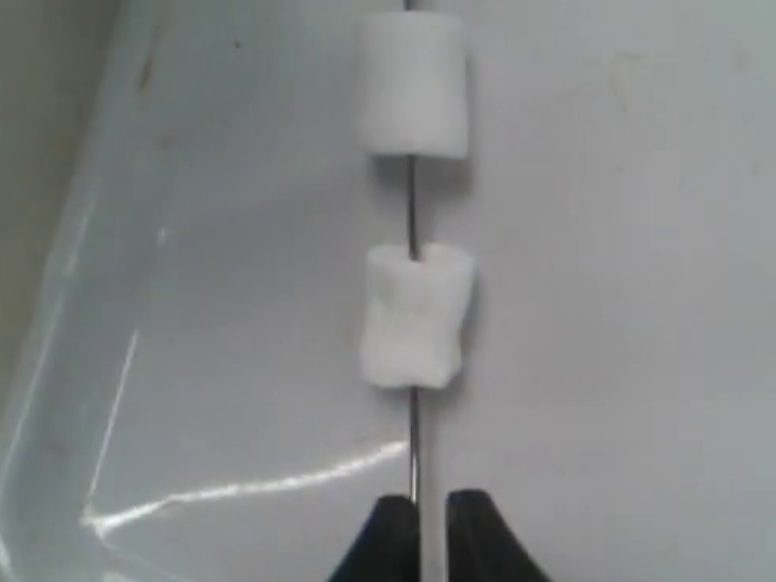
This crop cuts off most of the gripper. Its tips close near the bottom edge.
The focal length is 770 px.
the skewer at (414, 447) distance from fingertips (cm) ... 4.8
